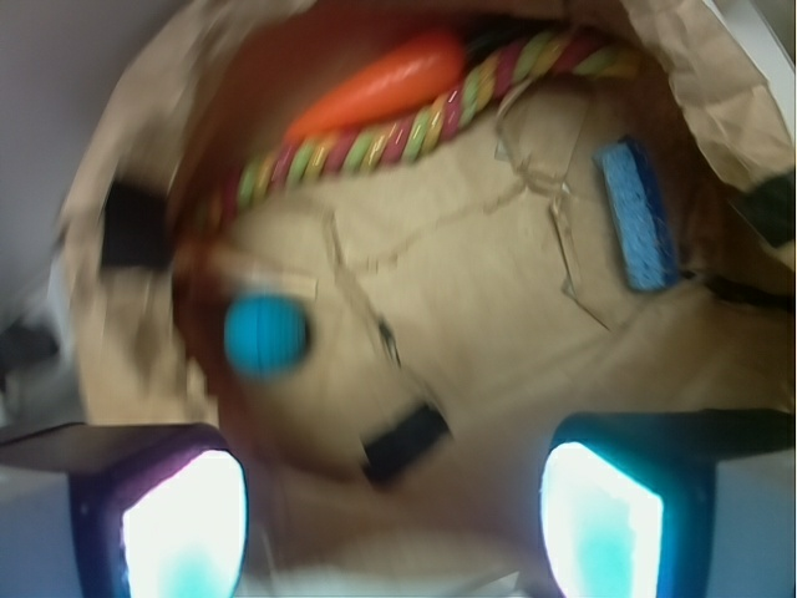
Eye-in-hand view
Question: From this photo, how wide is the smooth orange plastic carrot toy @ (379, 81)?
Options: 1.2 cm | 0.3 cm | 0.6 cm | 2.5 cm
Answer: 2.5 cm

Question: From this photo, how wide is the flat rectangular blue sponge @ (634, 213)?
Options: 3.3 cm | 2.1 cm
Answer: 2.1 cm

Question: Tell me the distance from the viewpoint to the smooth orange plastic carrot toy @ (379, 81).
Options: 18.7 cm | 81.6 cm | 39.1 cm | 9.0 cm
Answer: 18.7 cm

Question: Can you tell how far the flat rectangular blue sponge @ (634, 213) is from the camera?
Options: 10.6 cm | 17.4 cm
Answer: 17.4 cm

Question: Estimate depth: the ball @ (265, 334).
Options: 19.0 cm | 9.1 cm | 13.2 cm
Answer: 19.0 cm

